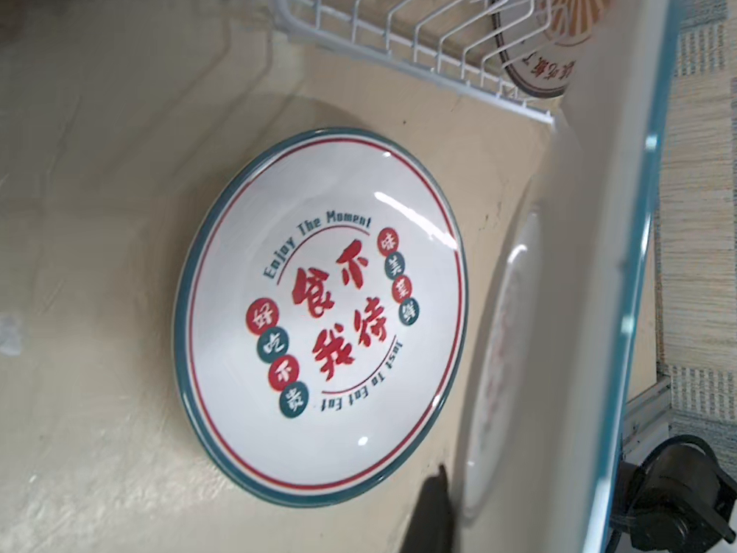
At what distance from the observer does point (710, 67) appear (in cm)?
64.3

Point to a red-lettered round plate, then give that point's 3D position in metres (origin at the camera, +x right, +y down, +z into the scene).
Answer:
[324,316], at (-0.022, 0.020, 0.306)

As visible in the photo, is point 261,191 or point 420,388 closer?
point 261,191

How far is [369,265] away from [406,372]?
0.075 m

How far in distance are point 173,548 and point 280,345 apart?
0.100 m

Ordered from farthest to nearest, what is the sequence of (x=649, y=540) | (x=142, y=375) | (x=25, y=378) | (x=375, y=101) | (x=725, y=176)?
(x=725, y=176), (x=649, y=540), (x=375, y=101), (x=142, y=375), (x=25, y=378)

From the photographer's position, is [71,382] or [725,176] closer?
[71,382]

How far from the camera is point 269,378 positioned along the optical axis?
28.6cm

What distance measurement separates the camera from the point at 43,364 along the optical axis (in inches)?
9.64

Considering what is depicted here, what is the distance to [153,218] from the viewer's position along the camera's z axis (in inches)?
10.42

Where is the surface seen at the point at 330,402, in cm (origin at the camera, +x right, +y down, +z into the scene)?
(-1.8, 6.8, 31.2)

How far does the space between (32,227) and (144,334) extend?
0.203 feet

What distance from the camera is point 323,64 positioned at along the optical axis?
0.314m

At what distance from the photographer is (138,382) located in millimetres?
266

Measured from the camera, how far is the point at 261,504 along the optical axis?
0.308 metres

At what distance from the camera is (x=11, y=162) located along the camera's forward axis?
0.764ft

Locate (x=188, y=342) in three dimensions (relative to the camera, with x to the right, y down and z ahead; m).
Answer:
(-0.075, 0.025, 0.244)

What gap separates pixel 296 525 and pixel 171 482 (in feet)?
0.265
